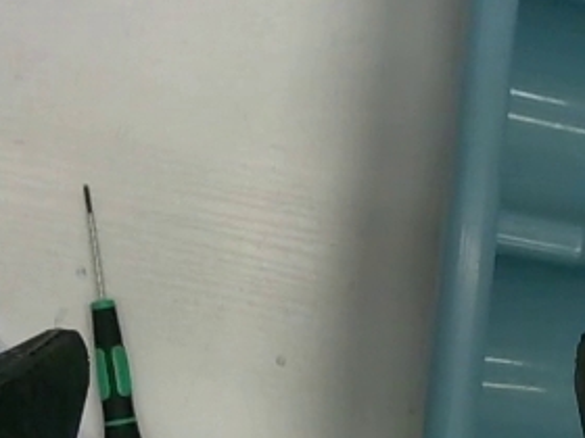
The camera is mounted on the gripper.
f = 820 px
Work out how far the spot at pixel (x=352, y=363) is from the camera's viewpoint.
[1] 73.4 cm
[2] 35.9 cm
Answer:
[2]
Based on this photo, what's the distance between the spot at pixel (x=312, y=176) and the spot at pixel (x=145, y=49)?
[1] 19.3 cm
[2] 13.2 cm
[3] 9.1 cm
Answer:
[3]
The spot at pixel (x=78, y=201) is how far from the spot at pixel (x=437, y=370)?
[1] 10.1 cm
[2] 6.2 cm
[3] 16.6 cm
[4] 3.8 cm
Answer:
[3]
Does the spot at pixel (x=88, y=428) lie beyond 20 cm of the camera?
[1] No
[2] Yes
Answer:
[2]
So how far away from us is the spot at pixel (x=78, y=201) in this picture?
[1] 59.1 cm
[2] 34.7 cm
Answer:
[2]
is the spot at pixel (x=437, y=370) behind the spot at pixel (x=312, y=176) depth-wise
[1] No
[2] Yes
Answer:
[1]
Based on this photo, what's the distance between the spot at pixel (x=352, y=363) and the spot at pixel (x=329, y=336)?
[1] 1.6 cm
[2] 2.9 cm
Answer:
[1]
